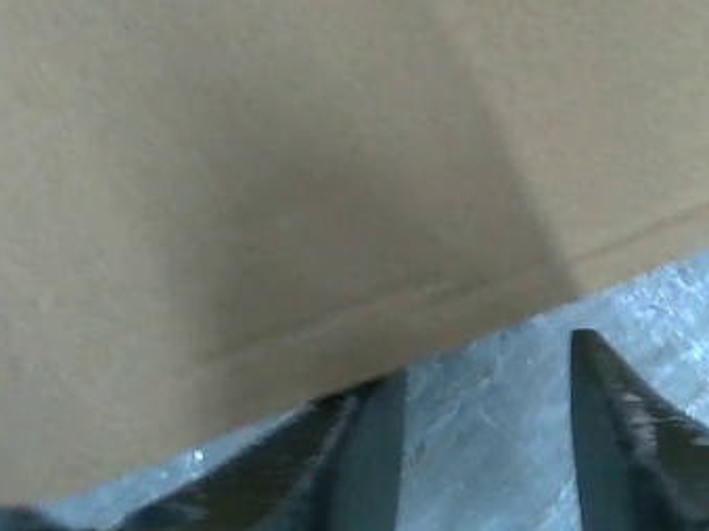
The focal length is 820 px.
[INFO] the spot at pixel (x=145, y=389) depth: 17.4 cm
[INFO] the spot at pixel (x=607, y=318) distance from lens: 16.9 cm
[INFO] measured distance the spot at pixel (x=607, y=318) to the spot at pixel (x=350, y=57): 7.6 cm
[INFO] the spot at pixel (x=72, y=93) depth from viewpoint: 16.5 cm
